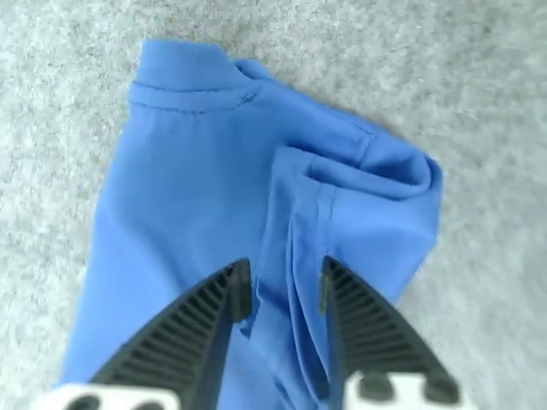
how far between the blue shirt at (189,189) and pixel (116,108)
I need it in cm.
6.3 centimeters

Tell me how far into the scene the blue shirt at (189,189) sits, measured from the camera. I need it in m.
0.173 meters

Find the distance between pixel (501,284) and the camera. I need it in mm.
171 millimeters

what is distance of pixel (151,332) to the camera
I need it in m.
0.094 meters

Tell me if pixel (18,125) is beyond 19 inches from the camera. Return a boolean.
false

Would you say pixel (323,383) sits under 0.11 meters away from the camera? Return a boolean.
false

